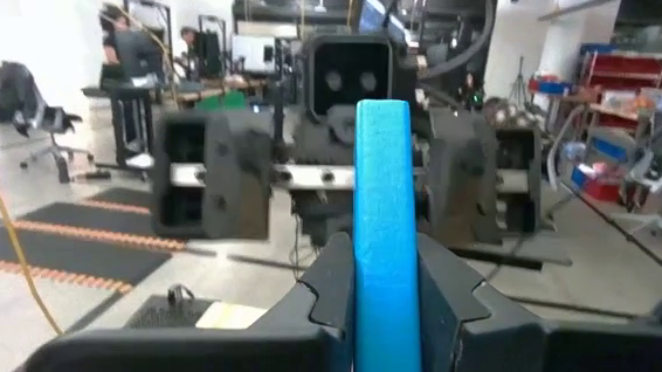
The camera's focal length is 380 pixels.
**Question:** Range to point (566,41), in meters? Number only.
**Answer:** 5.84

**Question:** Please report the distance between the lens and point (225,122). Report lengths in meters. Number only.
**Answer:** 0.17

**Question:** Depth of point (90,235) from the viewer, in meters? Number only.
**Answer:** 2.85

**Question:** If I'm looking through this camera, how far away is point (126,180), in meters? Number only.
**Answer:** 4.02

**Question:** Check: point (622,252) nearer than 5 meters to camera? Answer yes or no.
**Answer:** yes

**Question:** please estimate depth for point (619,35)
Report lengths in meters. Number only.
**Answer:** 5.48

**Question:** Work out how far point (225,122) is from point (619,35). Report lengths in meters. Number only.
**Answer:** 7.17

